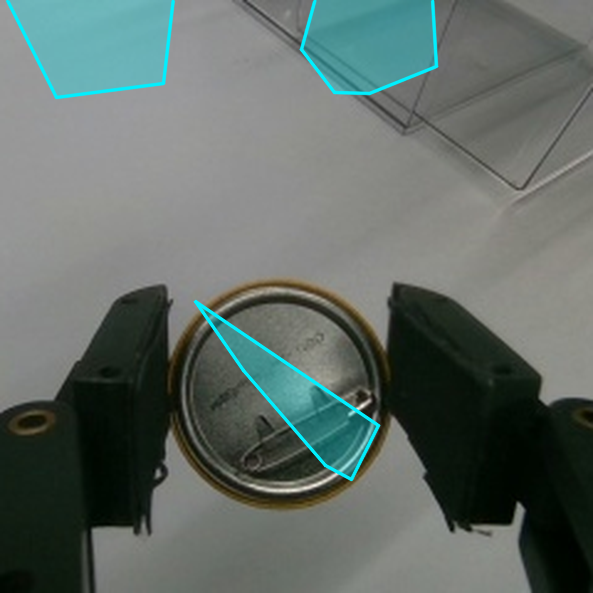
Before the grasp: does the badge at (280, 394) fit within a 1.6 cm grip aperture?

nope

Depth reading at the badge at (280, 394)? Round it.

approx. 10 cm

